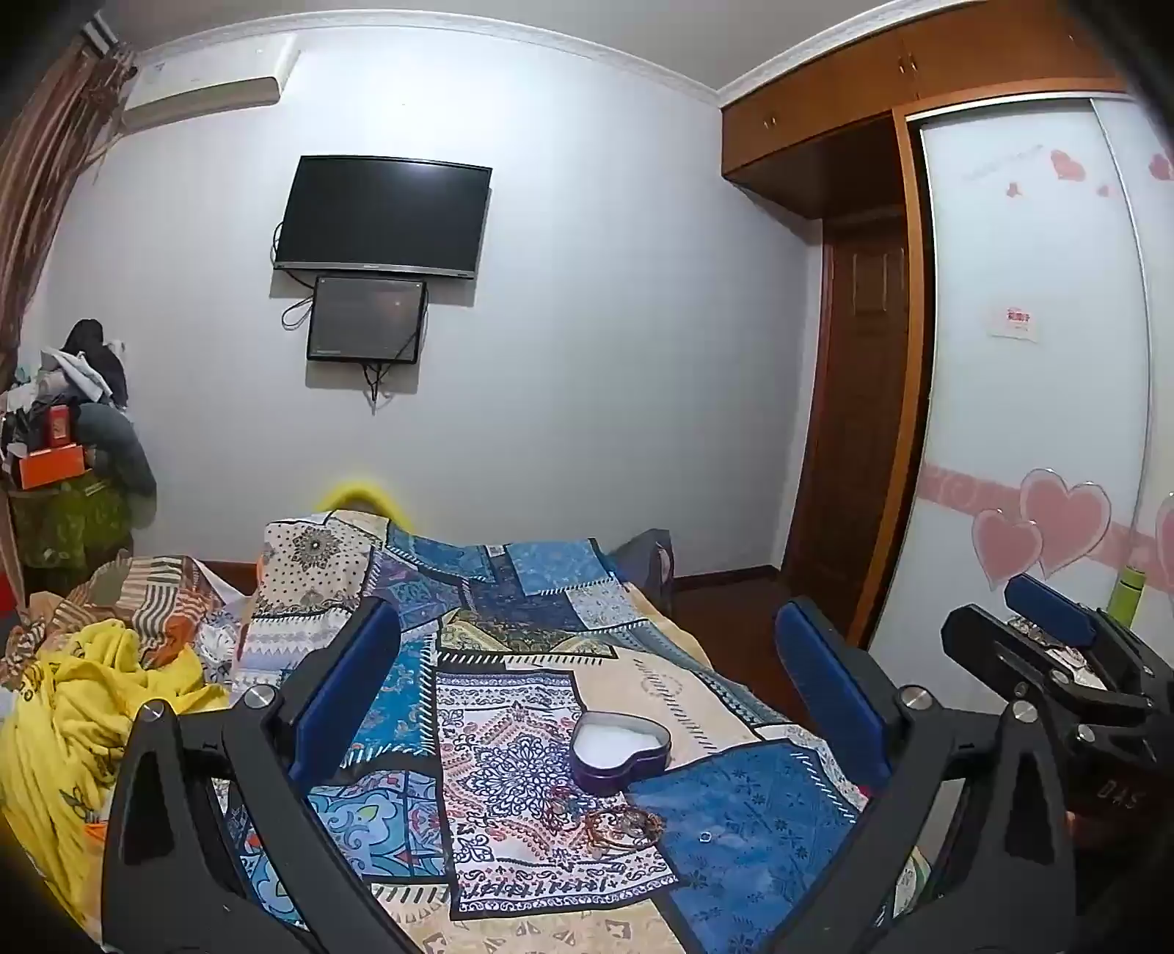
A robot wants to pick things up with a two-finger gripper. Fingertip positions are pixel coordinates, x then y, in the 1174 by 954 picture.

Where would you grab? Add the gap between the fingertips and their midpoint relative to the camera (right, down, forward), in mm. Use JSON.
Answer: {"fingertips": [[604, 742], [684, 762]], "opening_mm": 82, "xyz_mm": [54, 272, 376]}

